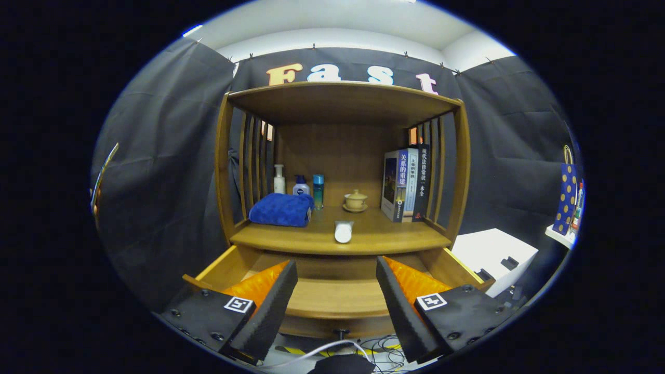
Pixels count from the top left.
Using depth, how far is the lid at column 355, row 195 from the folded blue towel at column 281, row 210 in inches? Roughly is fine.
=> ~11 in
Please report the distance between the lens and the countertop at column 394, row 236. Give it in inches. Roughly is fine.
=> ~16 in
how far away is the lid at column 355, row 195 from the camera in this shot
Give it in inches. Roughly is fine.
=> ~24 in
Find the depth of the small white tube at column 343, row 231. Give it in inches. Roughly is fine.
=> ~16 in
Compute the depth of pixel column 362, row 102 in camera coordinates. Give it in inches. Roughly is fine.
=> ~13 in
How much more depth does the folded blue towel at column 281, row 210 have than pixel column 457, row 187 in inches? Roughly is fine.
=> ~6 in
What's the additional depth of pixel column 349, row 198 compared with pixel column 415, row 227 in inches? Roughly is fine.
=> ~6 in
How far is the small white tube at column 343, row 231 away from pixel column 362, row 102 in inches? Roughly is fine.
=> ~14 in
